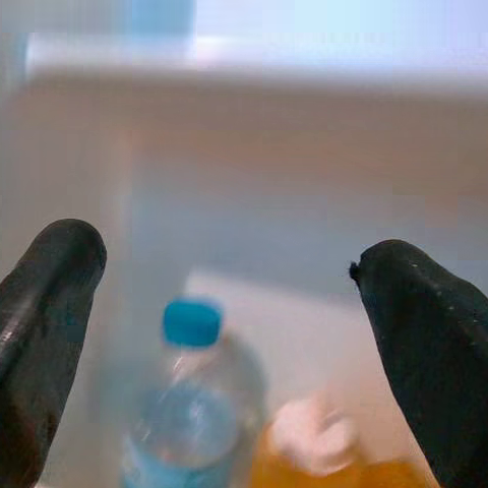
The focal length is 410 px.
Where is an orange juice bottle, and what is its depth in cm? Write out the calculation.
Pixel: (306, 449)
Edge pixels: (259, 441), (356, 441)
Span in pixels = 356 - 259 = 97 px
Actual span ≈ 4.0 cm
Depth = focal length × actual span / span in pixels = 410 × 4.0 / 97 = 16.9 cm
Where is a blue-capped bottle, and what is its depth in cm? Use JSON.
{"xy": [182, 431], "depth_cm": 18.8}
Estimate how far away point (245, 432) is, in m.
0.192
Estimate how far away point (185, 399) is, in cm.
18.9
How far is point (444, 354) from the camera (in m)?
0.070
